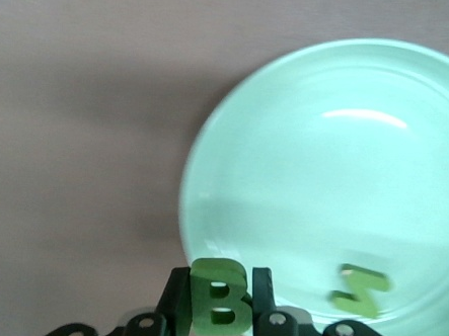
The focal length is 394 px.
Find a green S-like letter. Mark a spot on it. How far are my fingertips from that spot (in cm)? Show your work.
Where the fingertips would meet: pixel (220, 289), depth ~ 16.4 cm
Green S-like letter: pixel (360, 290), depth ~ 24.6 cm
Ahead = object depth - fingertip depth = 24.6 - 16.4 = 8.2 cm
Right of the fingertips ~ 8.2 cm
Down from the fingertips ~ 3.1 cm
Distance = sqrt(ahead**2 + right**2 + down**2) = sqrt(8.2**2 + 8.2**2 + 3.1**2) = 12.0 cm
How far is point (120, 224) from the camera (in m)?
0.256
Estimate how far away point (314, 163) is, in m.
0.238
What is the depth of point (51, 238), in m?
0.261
